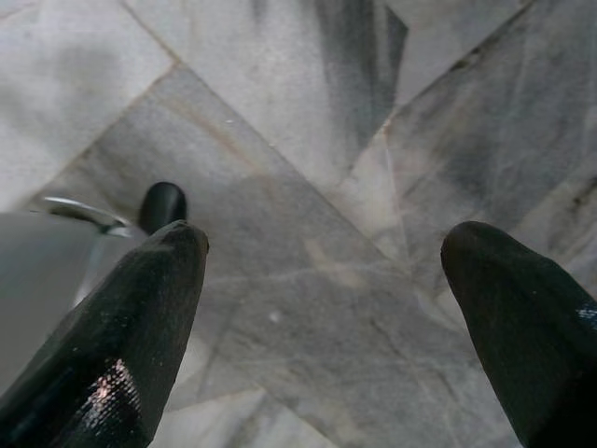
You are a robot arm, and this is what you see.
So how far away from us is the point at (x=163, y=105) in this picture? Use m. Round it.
0.58
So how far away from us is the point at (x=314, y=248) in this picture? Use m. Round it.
0.65
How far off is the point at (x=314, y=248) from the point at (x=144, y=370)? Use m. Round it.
0.59
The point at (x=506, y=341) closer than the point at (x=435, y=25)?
Yes
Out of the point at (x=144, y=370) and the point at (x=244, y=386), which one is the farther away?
point at (x=244, y=386)
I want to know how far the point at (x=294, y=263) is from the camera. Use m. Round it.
0.65
